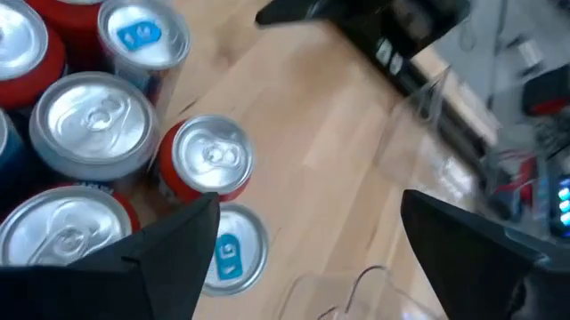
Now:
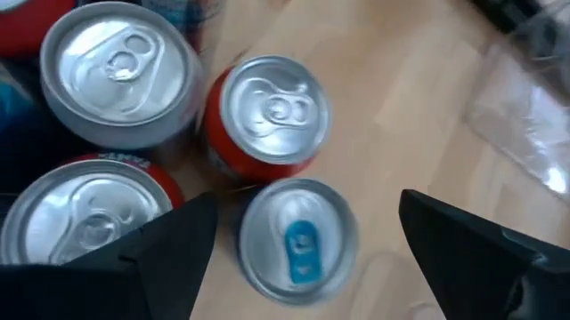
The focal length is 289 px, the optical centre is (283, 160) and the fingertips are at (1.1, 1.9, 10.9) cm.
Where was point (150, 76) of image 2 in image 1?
[118, 127]
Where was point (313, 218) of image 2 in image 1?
[237, 232]
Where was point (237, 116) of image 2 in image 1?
[184, 158]
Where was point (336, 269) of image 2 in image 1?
[253, 271]
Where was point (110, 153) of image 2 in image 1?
[82, 182]
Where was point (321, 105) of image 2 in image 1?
[248, 151]
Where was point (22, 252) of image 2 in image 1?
[6, 257]
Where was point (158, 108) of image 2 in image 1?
[122, 151]
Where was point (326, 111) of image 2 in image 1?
[251, 156]
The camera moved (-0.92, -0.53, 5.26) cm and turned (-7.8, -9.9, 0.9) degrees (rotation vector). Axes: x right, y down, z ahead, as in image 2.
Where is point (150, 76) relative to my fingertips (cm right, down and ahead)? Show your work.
Match in image 1: (118, 127)
Lens distortion: small
Corrected for the turn = (118, 127) rotated by (7.8, 9.9, -0.9) degrees = (175, 93)
Parallax in x = 175 - 150 = 25 px
Pixels from centre = 175 - 283 = -108 px
Depth = (focal length · move right - pixels from centre · move ahead) / parallax = (289 · (-0.92) - (-108) · 5.26) / 25 = (-265.88 - (-568.08)) / 25 = 302.2 / 25 = 12.1 cm
Right of the camera = (x - centre x) · depth / focal length = (150 - 283) · 12.1 / 289 = -5.6 cm
Down from the camera = (y - centre y) · depth / focal length = (76 - 160) · 12.1 / 289 = -3.5 cm
From the fingertips = (right, down, depth) - fingertips = (-5.6, -3.5, 12.1) - (1.1, 1.9, 10.9) = (-6.7, -5.4, 1.2) cm
Between the fingers? no
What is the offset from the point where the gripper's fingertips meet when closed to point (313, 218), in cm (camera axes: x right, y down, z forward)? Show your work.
Match in image 1: (237, 232)
Lens distortion: small
Corrected for the turn = (237, 232) rotated by (7.8, 9.9, -0.9) degrees = (289, 191)
Parallax in y = 191 - 218 = -27 px
Pixels from centre = 191 - 160 = 31 px
Depth = (focal length · move down - pixels from centre · move ahead) / parallax = (289 · (-0.53) - 31 · 5.26) / (-27) = (-153.17 - 163.06) / (-27) = -316.23 / (-27) = 11.7 cm
Right of the camera = (x - centre x) · depth / focal length = (313 - 283) · 11.7 / 289 = 1.2 cm
Down from the camera = (y - centre y) · depth / focal length = (218 - 160) · 11.7 / 289 = 2.3 cm
From the fingertips = (right, down, depth) - fingertips = (1.2, 2.3, 11.7) - (1.1, 1.9, 10.9) = (0.1, 0.4, 0.8) cm
Between the fingers? maybe
